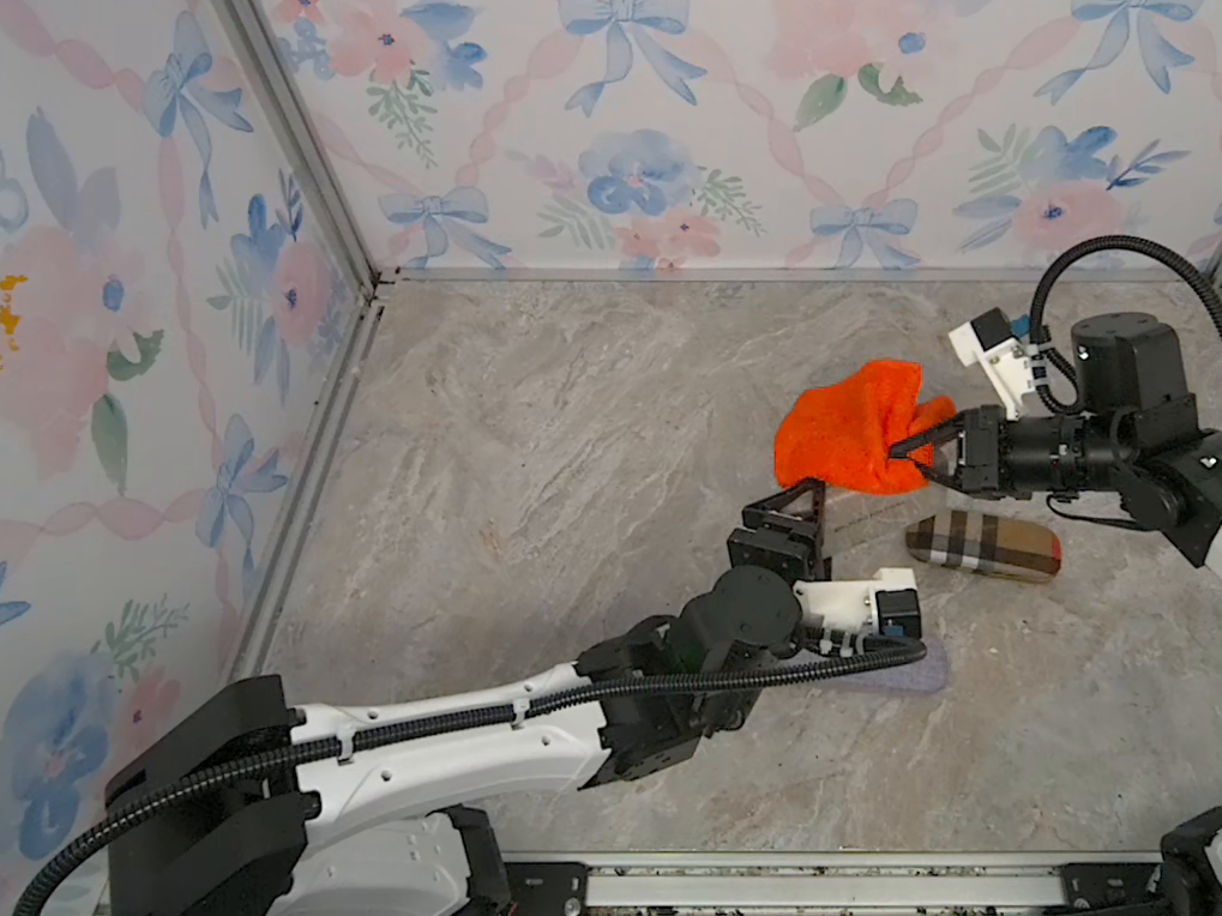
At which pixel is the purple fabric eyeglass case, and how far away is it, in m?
(928, 676), 0.854 m
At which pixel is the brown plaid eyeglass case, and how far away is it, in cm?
(993, 544), 94.0 cm
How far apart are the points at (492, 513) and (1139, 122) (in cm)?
89.5
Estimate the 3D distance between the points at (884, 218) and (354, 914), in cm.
94.8
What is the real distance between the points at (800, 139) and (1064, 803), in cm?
77.4
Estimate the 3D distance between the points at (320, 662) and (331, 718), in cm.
49.8
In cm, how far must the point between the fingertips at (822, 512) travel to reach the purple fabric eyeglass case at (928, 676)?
22.5
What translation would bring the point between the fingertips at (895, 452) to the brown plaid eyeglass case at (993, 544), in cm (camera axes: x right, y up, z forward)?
13.7, -11.6, 19.8
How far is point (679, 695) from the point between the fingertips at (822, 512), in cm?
22.2
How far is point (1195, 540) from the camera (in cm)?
55.9
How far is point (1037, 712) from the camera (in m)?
0.869
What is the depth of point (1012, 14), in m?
0.990
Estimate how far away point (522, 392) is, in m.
1.113
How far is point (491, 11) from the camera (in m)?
0.983
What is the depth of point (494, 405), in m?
1.099
